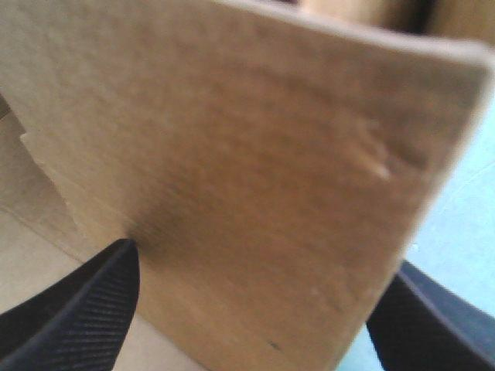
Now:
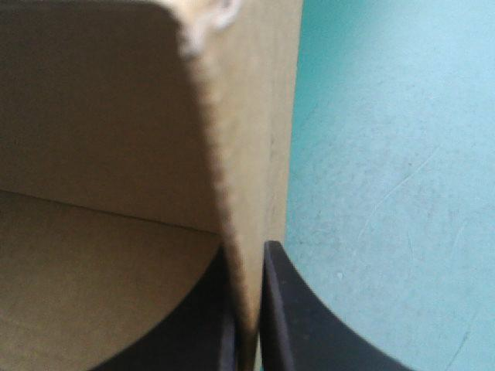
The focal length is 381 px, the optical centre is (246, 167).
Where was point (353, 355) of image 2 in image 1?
on the gripper
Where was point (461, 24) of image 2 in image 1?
out of view
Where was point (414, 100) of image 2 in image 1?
out of view
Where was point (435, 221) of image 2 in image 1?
out of view
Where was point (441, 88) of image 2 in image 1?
out of view
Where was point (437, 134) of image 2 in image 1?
out of view
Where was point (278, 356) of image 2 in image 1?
on the gripper
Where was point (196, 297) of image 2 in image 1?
on the gripper
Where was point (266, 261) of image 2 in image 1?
on the gripper
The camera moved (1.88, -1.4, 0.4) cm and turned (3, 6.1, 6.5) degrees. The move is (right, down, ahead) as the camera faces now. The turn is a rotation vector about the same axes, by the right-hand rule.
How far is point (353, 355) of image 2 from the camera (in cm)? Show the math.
Match in image 1: it moves with the camera, so can't triangulate
Depth by eye ~ 6.3 cm
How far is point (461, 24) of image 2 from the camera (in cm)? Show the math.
Match in image 1: out of view, so can't triangulate
Depth by eye ~ 32.7 cm
